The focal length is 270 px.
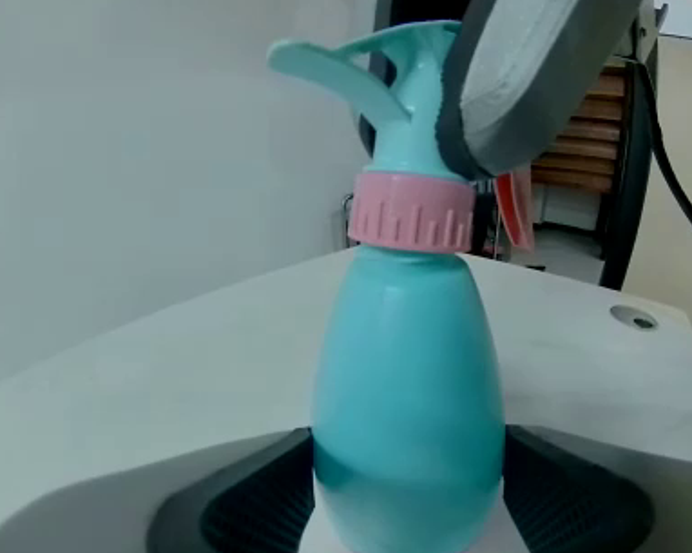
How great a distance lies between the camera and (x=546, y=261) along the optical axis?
234.1 cm

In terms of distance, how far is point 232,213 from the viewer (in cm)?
103.1

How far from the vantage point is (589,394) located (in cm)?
14.6

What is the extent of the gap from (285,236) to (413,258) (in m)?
1.179

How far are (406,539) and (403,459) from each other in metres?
0.039

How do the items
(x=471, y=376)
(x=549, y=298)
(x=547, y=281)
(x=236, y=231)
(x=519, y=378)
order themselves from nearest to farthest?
(x=471, y=376) → (x=519, y=378) → (x=549, y=298) → (x=547, y=281) → (x=236, y=231)

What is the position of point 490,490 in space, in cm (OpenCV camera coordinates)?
(4.2, 6.8, 6.4)

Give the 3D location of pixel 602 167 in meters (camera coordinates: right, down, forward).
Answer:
(2.440, -1.162, 1.884)

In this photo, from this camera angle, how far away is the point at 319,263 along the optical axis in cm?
50.2

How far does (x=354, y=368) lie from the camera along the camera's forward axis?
6.4 cm

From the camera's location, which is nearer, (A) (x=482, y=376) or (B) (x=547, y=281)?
(A) (x=482, y=376)

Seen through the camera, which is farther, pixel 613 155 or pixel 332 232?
pixel 613 155

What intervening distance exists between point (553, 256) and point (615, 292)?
2876 millimetres

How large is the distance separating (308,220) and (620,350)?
1.203 meters

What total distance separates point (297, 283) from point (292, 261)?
2.755ft

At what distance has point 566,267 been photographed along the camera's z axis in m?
2.163

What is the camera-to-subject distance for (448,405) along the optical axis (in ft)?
0.186

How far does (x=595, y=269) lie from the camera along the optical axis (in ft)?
6.803

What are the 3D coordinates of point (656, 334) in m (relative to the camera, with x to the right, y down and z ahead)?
(0.344, 0.061, 0.181)

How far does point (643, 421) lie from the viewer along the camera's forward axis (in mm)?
107

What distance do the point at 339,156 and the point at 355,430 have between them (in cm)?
134.9

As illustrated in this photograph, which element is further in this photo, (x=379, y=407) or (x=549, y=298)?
(x=549, y=298)

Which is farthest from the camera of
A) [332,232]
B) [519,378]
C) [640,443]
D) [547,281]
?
[332,232]
